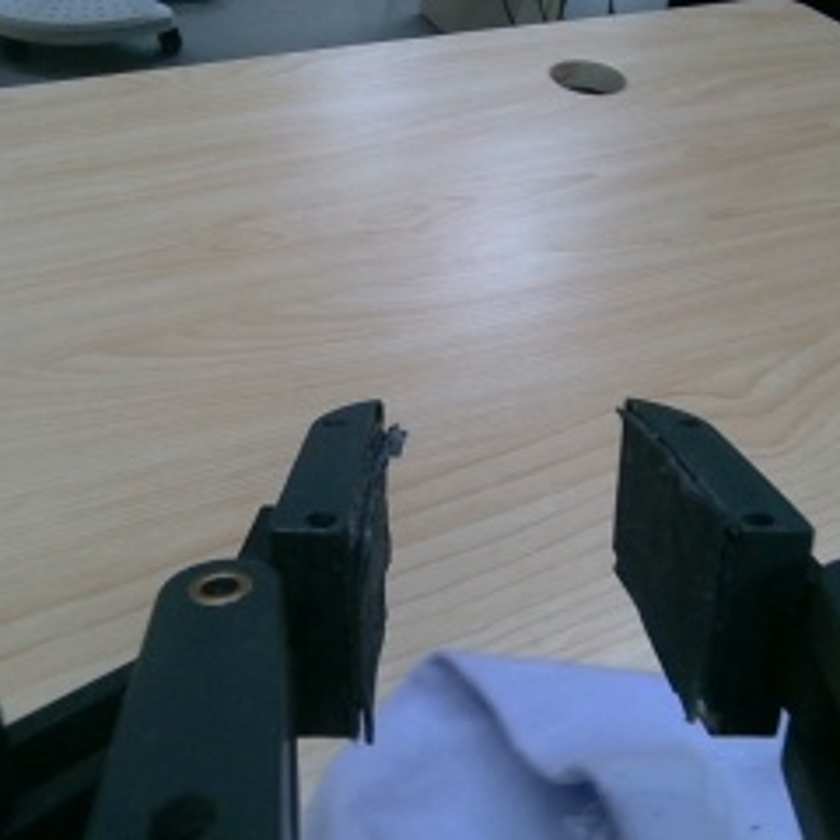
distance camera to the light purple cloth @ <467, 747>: 198 mm
